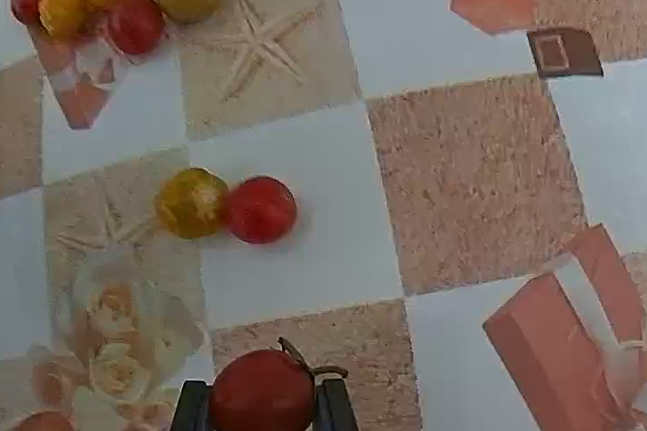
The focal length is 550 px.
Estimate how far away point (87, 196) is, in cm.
19.9
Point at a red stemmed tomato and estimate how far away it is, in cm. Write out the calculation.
Location: (261, 402)
Opposite edges: (229, 364), (310, 423)
Size in the image = √((310 - 229)² + (423 - 364)²) = 100 px
True size ≈ 2.1 cm
Distance = focal length · true size / size in the image = 550 · 2.1 / 100 = 11.6 cm
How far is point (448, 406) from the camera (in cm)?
15.4
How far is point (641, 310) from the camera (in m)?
0.14
